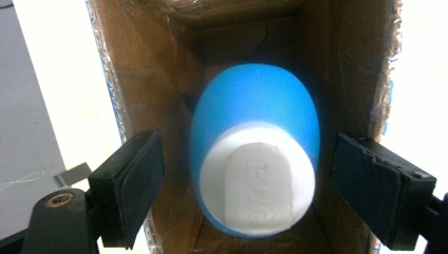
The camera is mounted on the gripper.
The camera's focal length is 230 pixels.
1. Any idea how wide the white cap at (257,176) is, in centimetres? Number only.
3.0
